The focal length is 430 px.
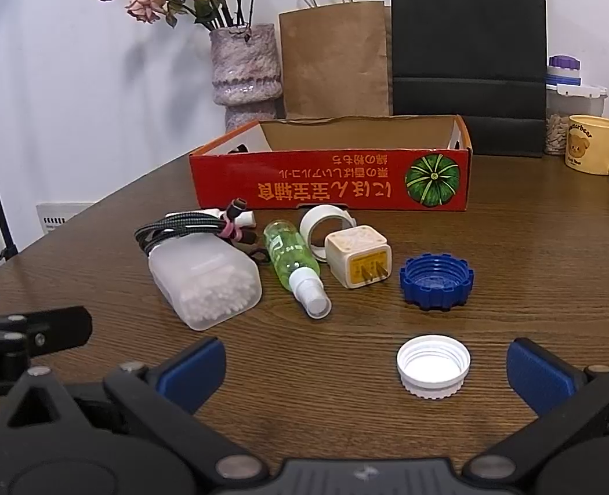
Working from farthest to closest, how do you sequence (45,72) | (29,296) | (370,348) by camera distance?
(45,72) > (29,296) > (370,348)

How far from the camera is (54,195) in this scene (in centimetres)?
123.1

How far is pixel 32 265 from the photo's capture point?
453 millimetres

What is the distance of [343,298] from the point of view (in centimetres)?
32.8

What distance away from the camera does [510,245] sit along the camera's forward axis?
368mm

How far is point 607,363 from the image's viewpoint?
0.215 m

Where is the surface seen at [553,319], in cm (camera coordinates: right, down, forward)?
(17.3, 5.2, 26.5)

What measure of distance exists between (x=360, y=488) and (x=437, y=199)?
1.410ft

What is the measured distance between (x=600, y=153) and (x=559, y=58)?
0.177m

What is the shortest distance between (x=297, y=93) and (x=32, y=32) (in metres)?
0.928

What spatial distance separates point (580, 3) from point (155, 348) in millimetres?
840

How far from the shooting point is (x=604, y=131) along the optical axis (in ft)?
1.638

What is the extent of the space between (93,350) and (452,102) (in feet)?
2.017

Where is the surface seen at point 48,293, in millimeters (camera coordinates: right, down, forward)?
(-265, 47, 385)

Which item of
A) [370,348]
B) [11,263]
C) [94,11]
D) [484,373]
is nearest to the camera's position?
[484,373]

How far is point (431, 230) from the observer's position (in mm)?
417

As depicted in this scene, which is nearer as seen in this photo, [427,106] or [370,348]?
[370,348]

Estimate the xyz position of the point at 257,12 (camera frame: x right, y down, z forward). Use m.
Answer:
(-0.110, -0.476, 0.787)

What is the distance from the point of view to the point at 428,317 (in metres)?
0.290

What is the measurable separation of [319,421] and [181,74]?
2.924 ft

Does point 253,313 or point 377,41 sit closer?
point 253,313

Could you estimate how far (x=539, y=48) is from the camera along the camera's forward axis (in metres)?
0.549

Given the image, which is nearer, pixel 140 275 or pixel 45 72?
pixel 140 275
